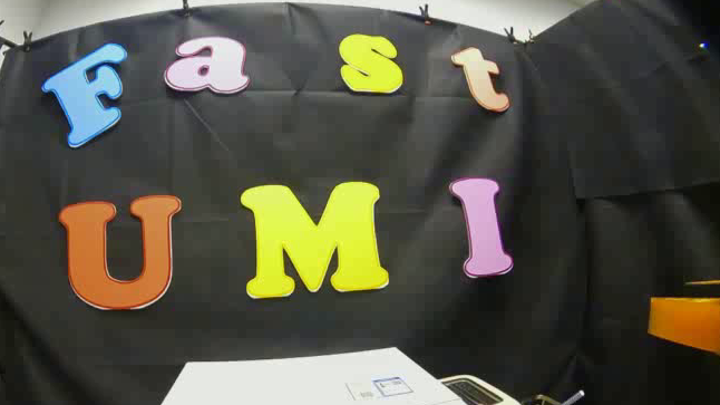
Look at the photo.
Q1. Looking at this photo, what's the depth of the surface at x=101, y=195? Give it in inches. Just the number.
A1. 26.5

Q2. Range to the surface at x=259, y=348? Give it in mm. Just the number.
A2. 709

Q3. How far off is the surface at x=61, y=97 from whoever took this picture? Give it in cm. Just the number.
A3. 66.9

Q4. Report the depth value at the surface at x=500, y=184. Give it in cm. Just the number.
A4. 96.2

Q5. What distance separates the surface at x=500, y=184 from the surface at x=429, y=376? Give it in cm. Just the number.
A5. 68.2

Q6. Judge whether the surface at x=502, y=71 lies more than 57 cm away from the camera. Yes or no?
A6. yes

